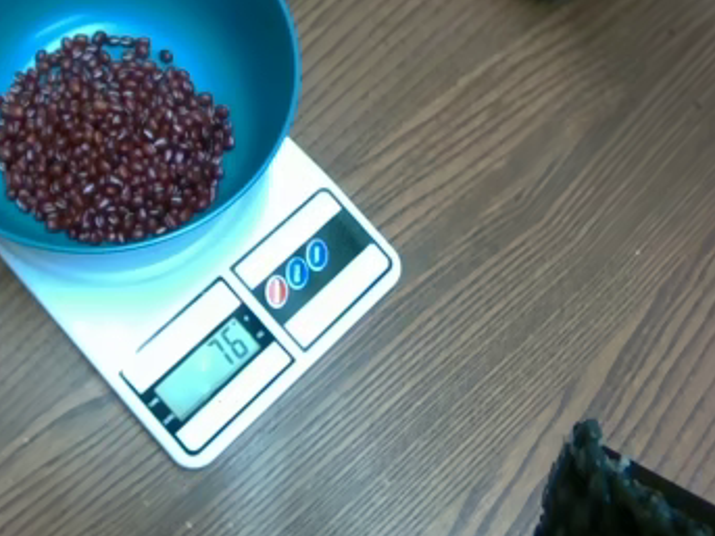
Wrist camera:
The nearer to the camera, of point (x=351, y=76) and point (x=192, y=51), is point (x=192, y=51).
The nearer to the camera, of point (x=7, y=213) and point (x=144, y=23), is point (x=7, y=213).
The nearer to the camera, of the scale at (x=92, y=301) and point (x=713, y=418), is the scale at (x=92, y=301).
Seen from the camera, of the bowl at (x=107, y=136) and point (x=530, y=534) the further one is point (x=530, y=534).
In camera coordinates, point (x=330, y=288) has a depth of thirty-five centimetres.
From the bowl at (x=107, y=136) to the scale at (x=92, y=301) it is eight centimetres.
